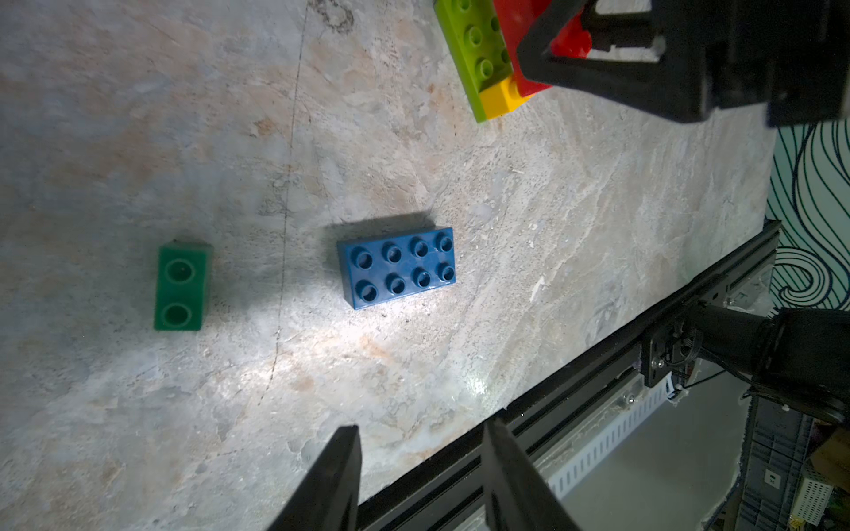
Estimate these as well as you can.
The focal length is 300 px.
Input: If this photo were mirrored left-to-right, would the yellow brick at (499, 99) then appear to the right of the dark green brick at (179, 287)? Return JSON.
Output: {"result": "no"}
Input: Which vertical line of a 3x3 composition grid lies closer to the dark green brick at (179, 287): right or left? Return JSON.
Output: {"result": "left"}
